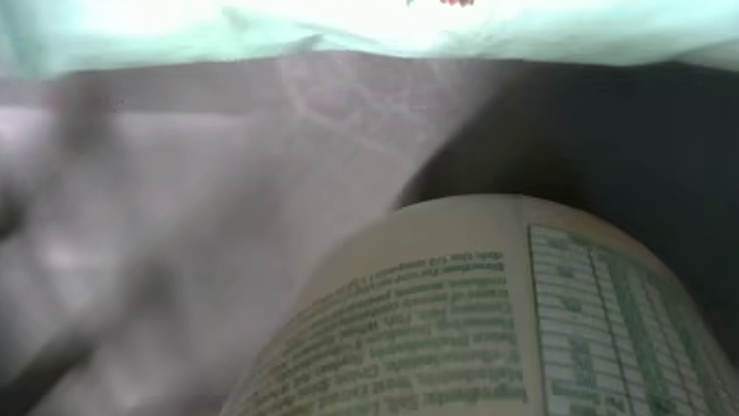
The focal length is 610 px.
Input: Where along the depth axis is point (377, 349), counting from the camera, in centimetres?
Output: 6.7 cm
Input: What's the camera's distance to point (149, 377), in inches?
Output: 5.9 in
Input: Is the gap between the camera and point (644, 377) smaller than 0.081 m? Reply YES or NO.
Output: YES
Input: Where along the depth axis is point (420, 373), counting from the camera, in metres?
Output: 0.061 m
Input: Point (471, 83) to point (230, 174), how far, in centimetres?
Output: 4.7 cm
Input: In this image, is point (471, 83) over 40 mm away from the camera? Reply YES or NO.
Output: YES
